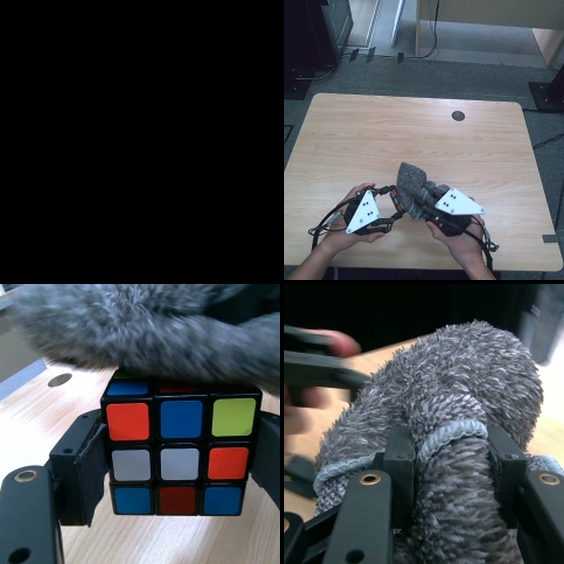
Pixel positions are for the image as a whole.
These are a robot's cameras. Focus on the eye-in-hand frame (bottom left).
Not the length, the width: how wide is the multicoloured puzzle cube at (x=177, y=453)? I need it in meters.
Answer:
around 0.054 m
